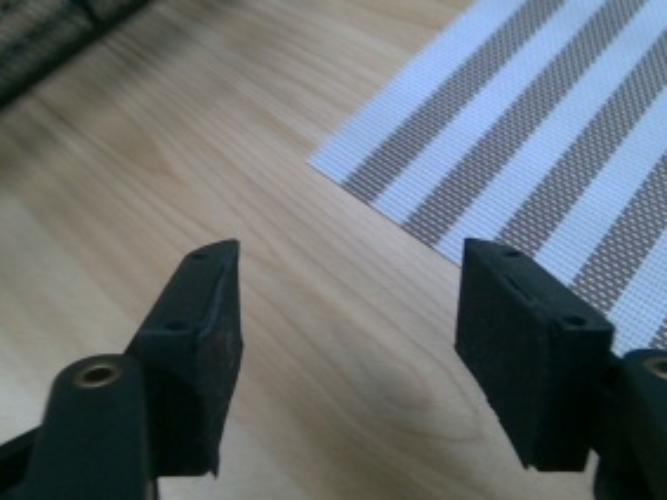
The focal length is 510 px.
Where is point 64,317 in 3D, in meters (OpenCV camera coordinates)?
(-0.075, 0.019, 0.139)

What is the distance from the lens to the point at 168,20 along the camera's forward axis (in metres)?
0.20

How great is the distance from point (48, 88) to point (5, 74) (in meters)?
0.02

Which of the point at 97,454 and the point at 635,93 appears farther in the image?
the point at 635,93

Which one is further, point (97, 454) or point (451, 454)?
point (451, 454)

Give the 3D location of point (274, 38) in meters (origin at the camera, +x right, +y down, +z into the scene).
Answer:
(-0.022, -0.078, 0.188)

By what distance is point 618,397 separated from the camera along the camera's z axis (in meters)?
0.07

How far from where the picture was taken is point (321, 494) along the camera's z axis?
0.12 meters

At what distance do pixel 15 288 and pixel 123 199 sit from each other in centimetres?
4.0

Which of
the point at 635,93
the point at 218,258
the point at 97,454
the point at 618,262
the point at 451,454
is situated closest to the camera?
the point at 97,454

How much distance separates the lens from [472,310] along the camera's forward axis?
3.79 inches

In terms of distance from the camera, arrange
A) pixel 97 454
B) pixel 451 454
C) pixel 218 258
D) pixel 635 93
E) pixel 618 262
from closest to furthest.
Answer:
1. pixel 97 454
2. pixel 218 258
3. pixel 451 454
4. pixel 618 262
5. pixel 635 93

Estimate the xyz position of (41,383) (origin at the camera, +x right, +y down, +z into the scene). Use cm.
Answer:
(-7.7, 3.5, 13.1)

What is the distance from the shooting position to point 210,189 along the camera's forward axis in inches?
6.19

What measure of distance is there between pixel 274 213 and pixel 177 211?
3.0cm

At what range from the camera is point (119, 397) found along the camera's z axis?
59 millimetres

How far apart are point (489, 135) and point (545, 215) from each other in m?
0.03

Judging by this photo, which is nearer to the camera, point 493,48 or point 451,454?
point 451,454

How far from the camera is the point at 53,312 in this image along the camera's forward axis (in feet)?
0.46

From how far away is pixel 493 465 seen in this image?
0.12m

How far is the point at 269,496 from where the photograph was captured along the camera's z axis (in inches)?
4.63

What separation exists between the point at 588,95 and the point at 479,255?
0.11m

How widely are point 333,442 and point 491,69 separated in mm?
131
